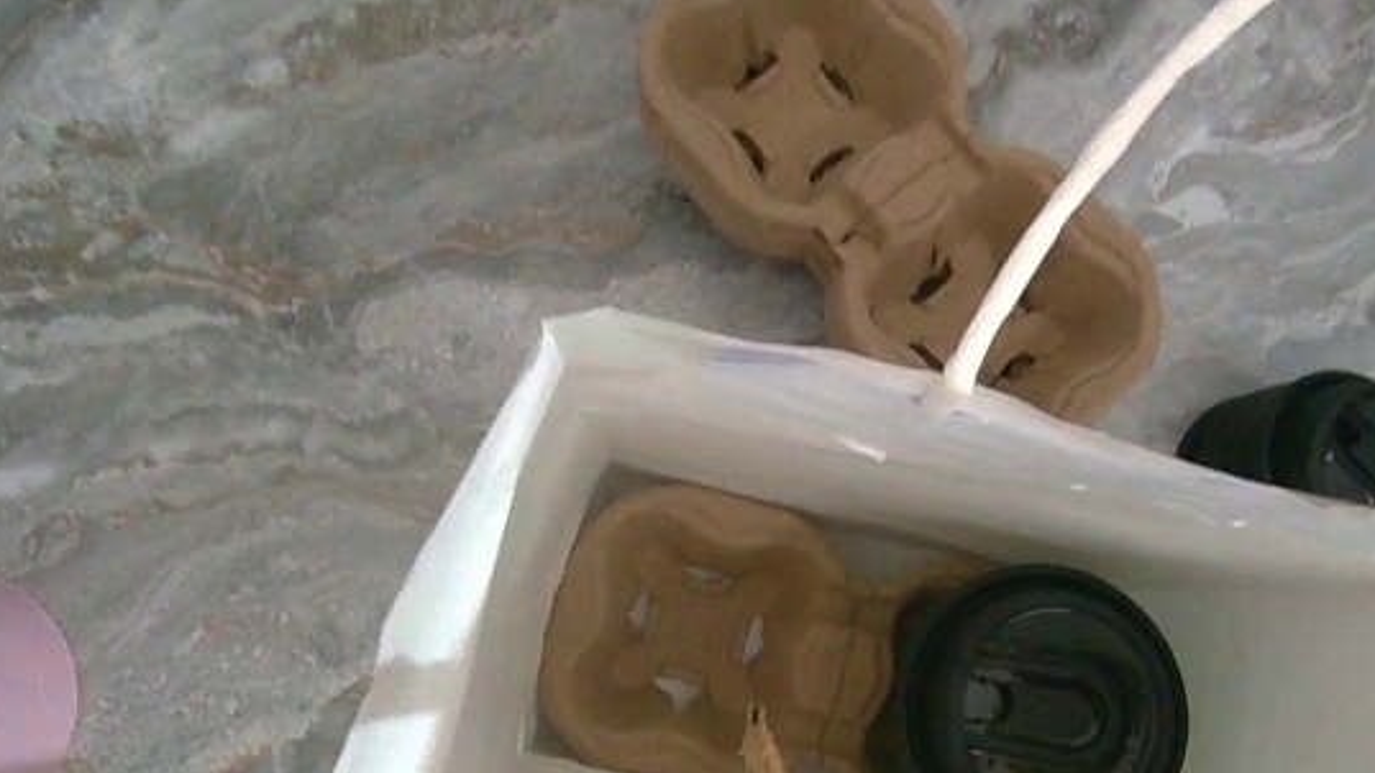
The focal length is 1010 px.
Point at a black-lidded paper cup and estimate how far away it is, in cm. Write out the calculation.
Position in the image: (1030, 712)
Endpoints: (895, 676), (1185, 753)
Apparent span = sqrt((1185 - 895)^2 + (753 - 676)^2) = 300 px
True span: about 8.7 cm
Depth = focal length * true span / apparent span = 1010 * 8.7 / 300 = 29.3 cm
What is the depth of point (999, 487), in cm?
23.3
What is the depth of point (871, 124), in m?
0.40
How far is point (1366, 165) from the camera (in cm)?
47.8
